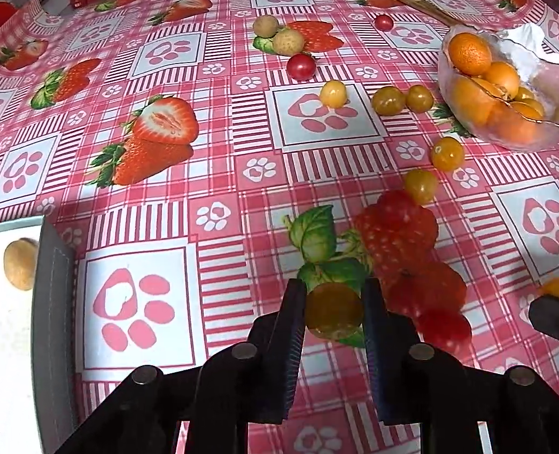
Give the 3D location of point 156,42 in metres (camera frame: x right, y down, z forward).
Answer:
(-0.137, -0.188, 0.293)

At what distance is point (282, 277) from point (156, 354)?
0.07m

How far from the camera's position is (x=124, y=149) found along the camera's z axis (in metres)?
0.21

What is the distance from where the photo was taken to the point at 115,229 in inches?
7.01

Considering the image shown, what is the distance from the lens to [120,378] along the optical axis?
0.444 feet

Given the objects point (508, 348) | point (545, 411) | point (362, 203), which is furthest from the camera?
point (362, 203)

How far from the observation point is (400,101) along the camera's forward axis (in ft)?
0.68

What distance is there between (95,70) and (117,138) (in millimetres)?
135

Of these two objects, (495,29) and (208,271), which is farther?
(495,29)

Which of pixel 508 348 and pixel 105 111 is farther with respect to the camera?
pixel 105 111

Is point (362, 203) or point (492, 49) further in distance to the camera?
point (492, 49)

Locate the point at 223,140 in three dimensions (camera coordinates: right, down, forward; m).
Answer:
(-0.038, -0.056, 0.211)

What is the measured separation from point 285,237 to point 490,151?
0.529 ft

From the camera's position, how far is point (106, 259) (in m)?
0.17

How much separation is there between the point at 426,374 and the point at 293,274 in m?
0.10

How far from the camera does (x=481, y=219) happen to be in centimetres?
16.9

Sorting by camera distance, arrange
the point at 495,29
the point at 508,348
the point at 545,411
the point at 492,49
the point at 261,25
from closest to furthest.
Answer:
1. the point at 545,411
2. the point at 508,348
3. the point at 492,49
4. the point at 261,25
5. the point at 495,29

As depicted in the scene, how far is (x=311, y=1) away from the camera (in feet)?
1.11

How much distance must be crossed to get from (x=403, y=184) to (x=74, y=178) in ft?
0.73

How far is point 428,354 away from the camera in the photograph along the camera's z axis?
7.4cm

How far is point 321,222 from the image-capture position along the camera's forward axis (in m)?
0.17

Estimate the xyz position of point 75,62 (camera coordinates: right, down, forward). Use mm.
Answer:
(-247, -180, 296)

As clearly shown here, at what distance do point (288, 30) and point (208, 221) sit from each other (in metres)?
0.18
